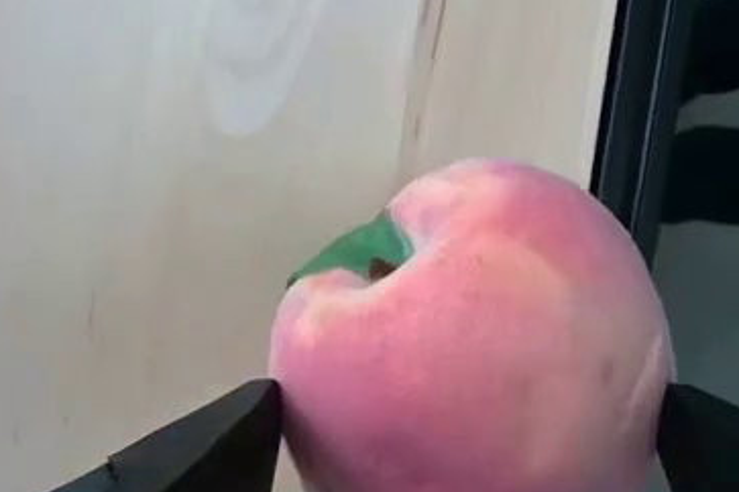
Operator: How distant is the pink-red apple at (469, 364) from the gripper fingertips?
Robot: 22mm.
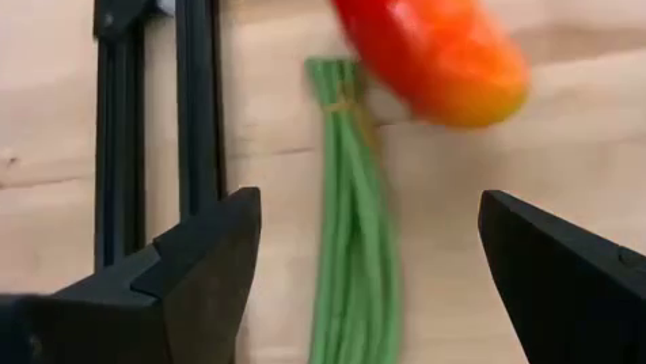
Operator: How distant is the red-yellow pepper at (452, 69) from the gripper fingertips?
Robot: 130mm.
